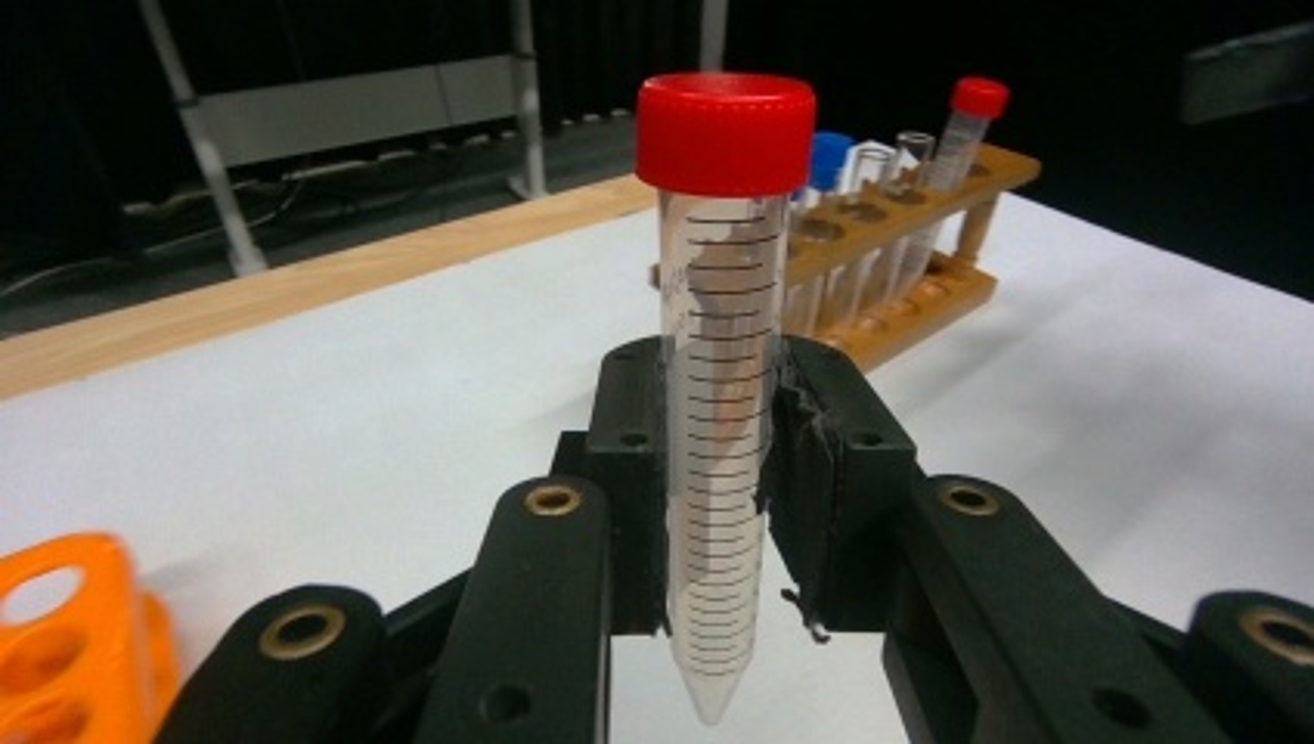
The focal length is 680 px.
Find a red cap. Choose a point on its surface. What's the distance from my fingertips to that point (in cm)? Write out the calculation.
Where the fingertips would meet: at (714, 418), depth: about 11.4 cm
Red cap: at (723, 122), depth: about 6.2 cm
Ahead = object depth - fingertip depth = 6.2 - 11.4 = -5.2 cm
Right of the fingertips: about -0.3 cm
Down from the fingertips: about -3.1 cm
Distance = sqrt(ahead^2 + right^2 + down^2) = sqrt((-5.2)^2 + (-0.3)^2 + (-3.1)^2) = 6.1 cm
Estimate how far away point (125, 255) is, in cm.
137.9
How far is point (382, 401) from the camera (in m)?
0.32
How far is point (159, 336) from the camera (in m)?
0.38
